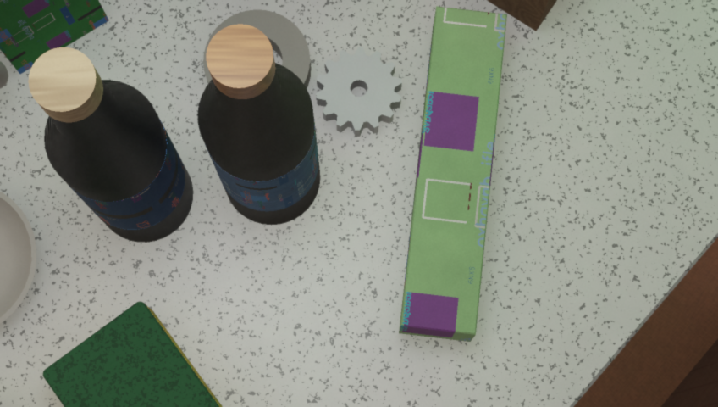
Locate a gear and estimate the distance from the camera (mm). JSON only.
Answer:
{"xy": [365, 78], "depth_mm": 801}

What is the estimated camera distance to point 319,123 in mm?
810

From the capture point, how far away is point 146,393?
0.736 meters

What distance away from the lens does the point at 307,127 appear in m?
0.661

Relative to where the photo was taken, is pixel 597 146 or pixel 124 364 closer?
pixel 124 364

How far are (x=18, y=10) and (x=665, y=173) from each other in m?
0.402

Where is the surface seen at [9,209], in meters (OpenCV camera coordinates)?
(-0.211, 0.003, 0.780)

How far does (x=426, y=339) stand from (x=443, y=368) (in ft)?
0.066

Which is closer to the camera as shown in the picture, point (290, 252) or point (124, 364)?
point (124, 364)

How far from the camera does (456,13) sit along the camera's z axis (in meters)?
0.785

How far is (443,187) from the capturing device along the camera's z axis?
29.98 inches

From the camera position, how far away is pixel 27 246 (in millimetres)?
776

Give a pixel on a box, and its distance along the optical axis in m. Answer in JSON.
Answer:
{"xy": [454, 175], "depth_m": 0.763}

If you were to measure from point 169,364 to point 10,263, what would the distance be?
0.414ft

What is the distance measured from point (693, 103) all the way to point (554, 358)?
0.186 m

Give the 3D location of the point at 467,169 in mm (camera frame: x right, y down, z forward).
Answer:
(64, -20, 764)

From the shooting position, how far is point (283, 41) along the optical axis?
31.54 inches

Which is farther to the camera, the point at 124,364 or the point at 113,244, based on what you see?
the point at 113,244

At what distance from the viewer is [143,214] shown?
72.4 centimetres
